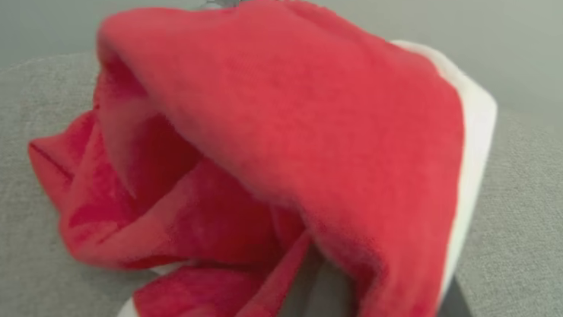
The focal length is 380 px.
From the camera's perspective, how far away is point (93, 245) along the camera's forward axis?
5.11 inches

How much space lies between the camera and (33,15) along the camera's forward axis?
463 millimetres

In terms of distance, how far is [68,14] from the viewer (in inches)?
18.39

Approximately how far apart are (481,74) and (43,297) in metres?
0.717

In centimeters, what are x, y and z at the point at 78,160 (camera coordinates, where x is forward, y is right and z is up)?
(15.0, -7.2, 0.0)

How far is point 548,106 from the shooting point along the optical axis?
780mm

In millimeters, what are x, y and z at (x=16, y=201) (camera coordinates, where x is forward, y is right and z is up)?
(163, -99, -16)

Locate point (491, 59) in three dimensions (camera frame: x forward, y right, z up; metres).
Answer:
(0.624, 0.390, 0.183)

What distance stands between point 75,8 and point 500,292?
50.8cm

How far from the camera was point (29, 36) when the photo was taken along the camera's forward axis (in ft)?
1.588

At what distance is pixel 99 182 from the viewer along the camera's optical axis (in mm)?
133

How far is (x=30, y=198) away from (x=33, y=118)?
47 mm

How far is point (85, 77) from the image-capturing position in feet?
0.716

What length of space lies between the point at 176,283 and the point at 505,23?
0.648 metres

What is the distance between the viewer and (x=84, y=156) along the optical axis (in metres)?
0.140

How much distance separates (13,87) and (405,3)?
469 millimetres

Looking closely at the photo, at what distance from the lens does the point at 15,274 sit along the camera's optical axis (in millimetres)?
146
